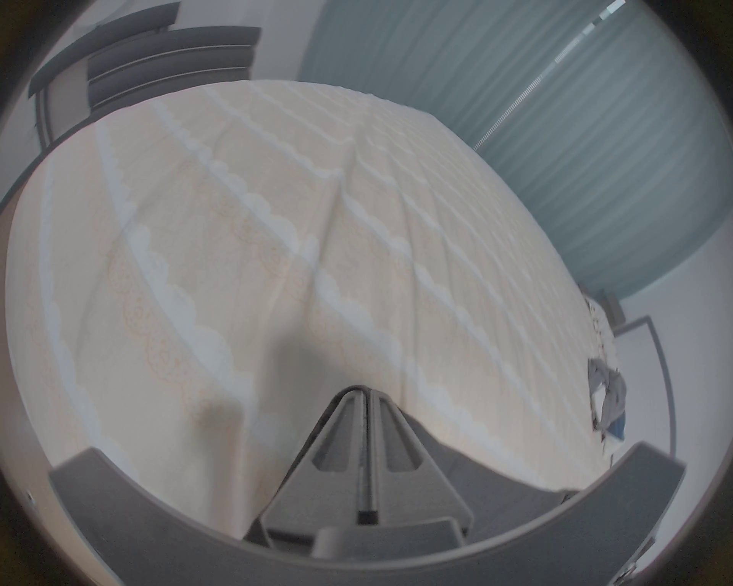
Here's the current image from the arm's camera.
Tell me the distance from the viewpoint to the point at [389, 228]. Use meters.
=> Approximately 0.169 m.
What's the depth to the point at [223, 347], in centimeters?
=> Approximately 7.9 cm.
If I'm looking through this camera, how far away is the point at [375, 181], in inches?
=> Approximately 7.7 in.
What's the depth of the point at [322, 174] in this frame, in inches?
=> Approximately 6.3 in.
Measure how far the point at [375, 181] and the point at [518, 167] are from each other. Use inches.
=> Approximately 54.8 in.
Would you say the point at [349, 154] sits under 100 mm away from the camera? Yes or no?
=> No.
